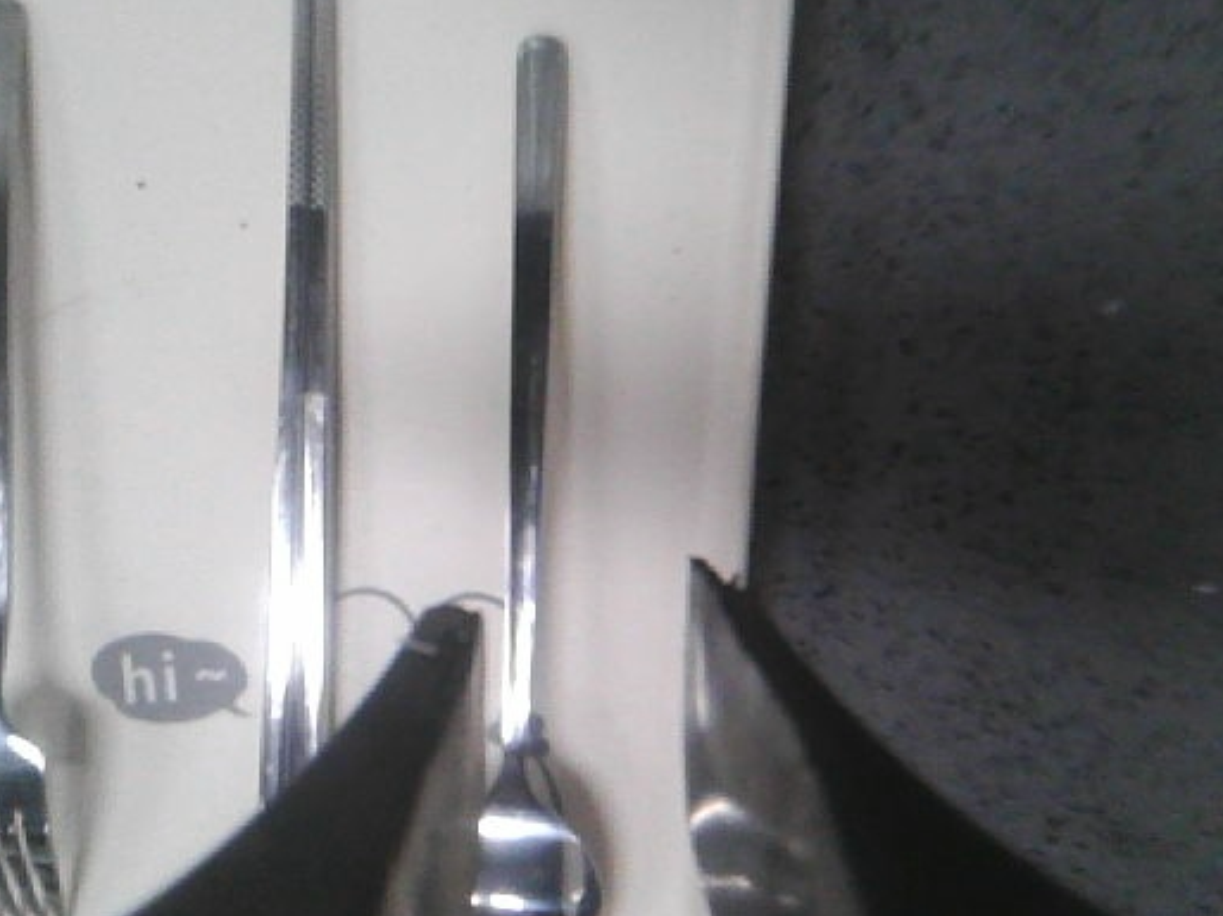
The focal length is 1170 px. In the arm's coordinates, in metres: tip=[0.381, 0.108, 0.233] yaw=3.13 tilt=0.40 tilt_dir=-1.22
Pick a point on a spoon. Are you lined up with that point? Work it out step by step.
Spoon: at (536, 900)
Going straight down, the gripper lands at: (680, 541)
Offset right in the image: about -0.030 m
Offset up in the image: about -0.069 m
Image right, in the arm's axes = (cos(yaw), sin(yaw)) = (cos(3.13), sin(3.13)) = (-1.000, 0.012)
Image up, in the arm's axes = (-sin(yaw), cos(yaw)) = (-0.012, -1.000)
Move = offset right * image right + offset up * image up = -0.030 * (-1.000, 0.012) + (-0.069) * (-0.012, -1.000) = (0.031, 0.069) m
Goal = tip + move = (0.381, 0.108) + (0.031, 0.069) = (0.412, 0.177) m
Length of the move = sqrt(0.031^2 + 0.069^2) = 0.076 m
Lined up (within 0.02 m)? 0.076 >= 0.02, so no
